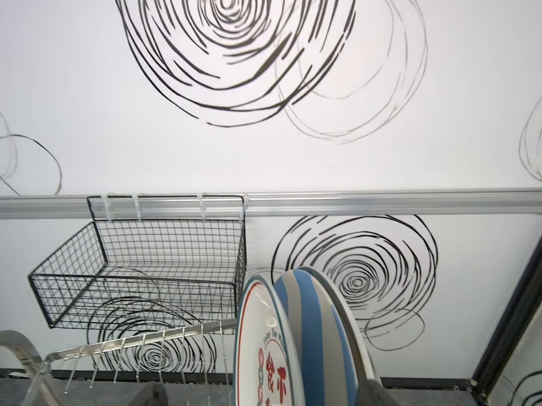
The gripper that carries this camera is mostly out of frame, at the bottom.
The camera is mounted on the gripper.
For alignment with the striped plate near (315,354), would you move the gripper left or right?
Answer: Right.
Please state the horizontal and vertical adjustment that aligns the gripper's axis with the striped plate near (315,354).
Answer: Right 42 mm, down 78 mm.
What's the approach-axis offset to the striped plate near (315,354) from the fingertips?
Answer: 84 mm.
